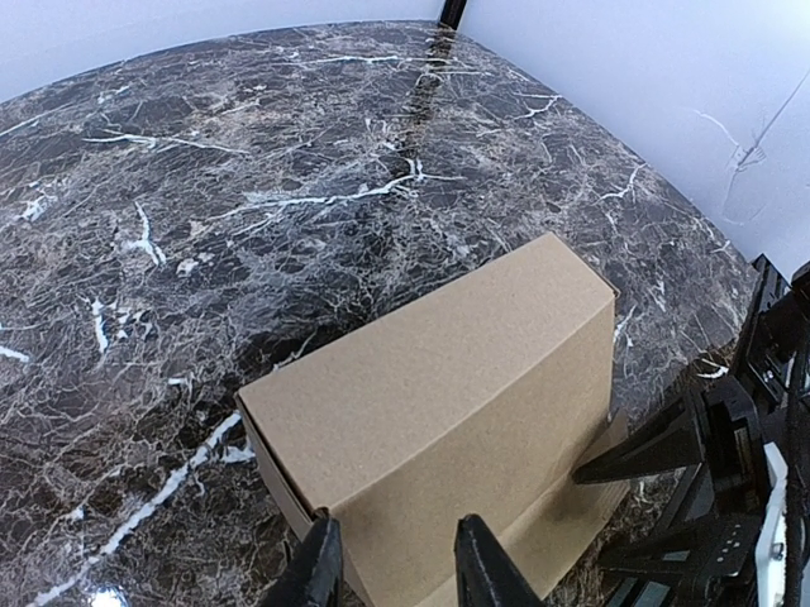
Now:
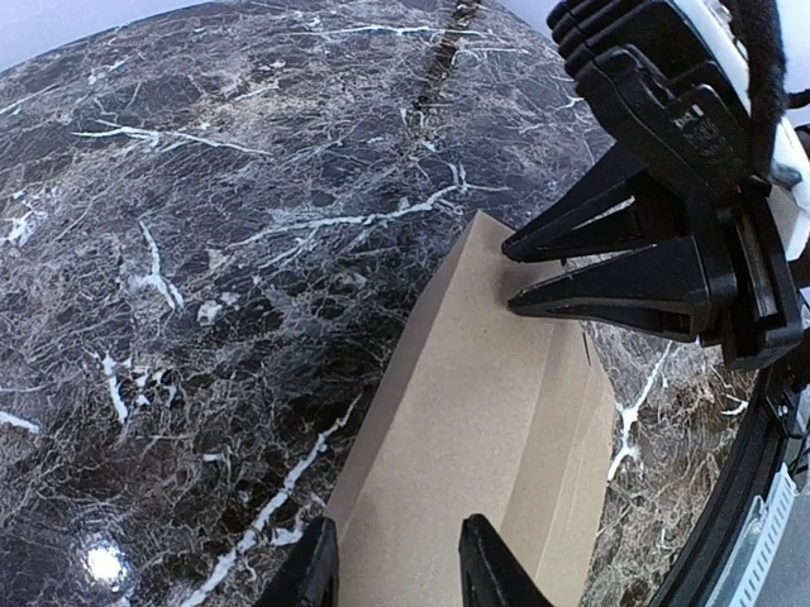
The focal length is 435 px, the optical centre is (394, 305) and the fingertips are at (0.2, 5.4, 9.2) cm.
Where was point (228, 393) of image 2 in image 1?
[196, 329]
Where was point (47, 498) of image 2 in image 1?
[26, 417]
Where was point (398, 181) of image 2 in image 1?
[359, 172]
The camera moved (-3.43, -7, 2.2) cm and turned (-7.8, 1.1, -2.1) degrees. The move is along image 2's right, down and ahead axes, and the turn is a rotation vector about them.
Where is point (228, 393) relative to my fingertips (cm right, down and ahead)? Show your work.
In image 1: (196, 329)
Lens distortion: small
Corrected for the turn = (196, 329) rotated by (7.8, -1.1, 2.1) degrees = (186, 262)
Parallax in y = 262 − 393 = -131 px
Pixels from centre = 262 − 305 = -43 px
Depth = (focal length × move down − pixels from centre × move ahead) / parallax = (435 × (-7) − (-43) × 2.2) / (-131) = (-3045 − (-94.6)) / (-131) = -2950.4 / (-131) = 22.5 cm
Right of the camera ≈ -9.1 cm
Down from the camera ≈ 4.9 cm
From the fingertips = (right, down, depth) − fingertips = (-9.1, 4.9, 22.5) − (0.2, 5.4, 9.2) = (-9.3, -0.5, 13.3) cm
Between the fingers? no
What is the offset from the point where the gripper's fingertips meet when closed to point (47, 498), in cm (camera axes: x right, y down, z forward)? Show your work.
In image 1: (26, 417)
Lens distortion: too large to triangulate
Depth by eye ≈ 16.0 cm
Right of the camera ≈ -18.0 cm
Down from the camera ≈ 10.1 cm
From the fingertips = (right, down, depth) − fingertips = (-18.0, 10.1, 16.0) − (0.2, 5.4, 9.2) = (-18.2, 4.7, 6.8) cm
Between the fingers? no
